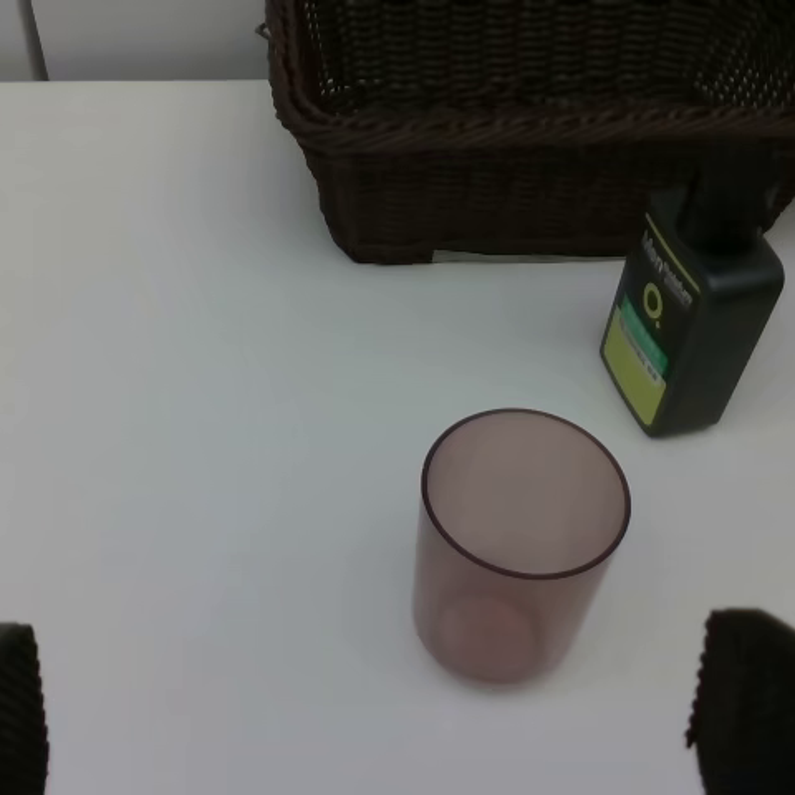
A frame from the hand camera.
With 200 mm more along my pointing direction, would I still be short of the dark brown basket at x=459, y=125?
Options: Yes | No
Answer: Yes
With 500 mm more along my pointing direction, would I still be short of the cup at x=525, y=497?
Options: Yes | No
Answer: No
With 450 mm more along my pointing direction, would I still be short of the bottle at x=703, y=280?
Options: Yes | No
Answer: No
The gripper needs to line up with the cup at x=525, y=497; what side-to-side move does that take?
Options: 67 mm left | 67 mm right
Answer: 67 mm right
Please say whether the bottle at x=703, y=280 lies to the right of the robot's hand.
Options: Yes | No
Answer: Yes
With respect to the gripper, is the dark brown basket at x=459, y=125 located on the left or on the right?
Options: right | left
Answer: right
